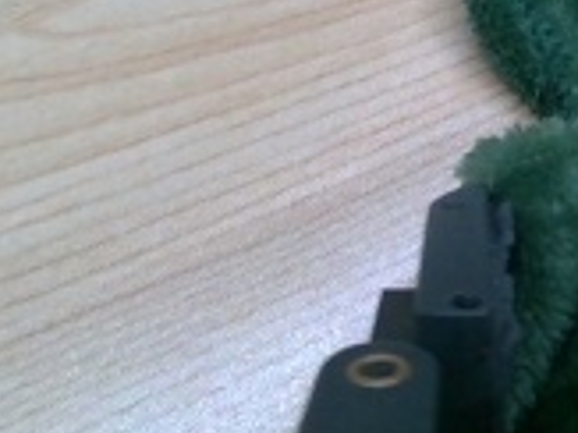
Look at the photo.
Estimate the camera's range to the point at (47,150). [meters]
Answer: I'd estimate 0.125 m.
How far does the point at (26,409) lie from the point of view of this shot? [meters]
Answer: 0.111 m or so.
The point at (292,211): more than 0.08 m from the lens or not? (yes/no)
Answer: Yes
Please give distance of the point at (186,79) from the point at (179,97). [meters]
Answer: Approximately 0.003 m.
